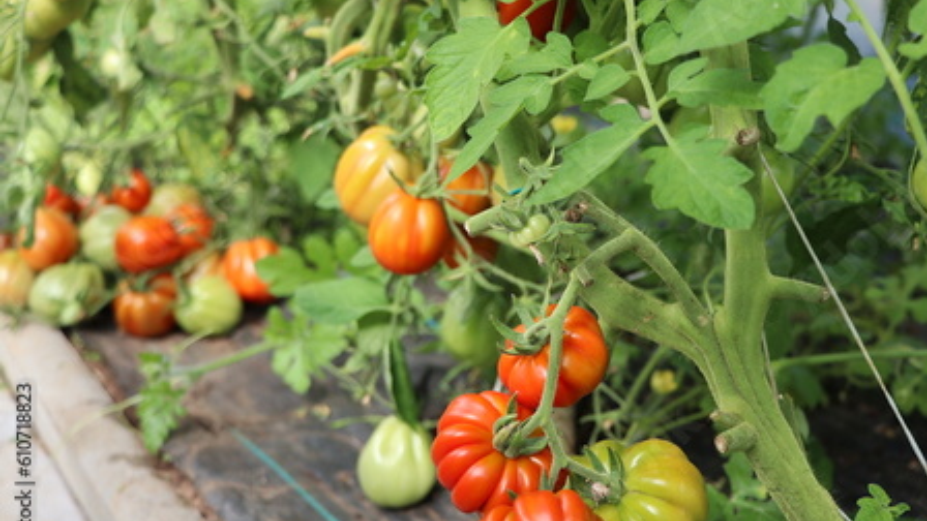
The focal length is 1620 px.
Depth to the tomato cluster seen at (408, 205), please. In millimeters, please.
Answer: 1192 millimeters.
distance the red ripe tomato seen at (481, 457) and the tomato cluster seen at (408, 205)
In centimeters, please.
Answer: 30.3 centimeters.
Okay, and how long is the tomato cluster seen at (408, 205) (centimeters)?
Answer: 13.5 centimeters.
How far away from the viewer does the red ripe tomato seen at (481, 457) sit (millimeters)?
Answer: 939 millimeters.
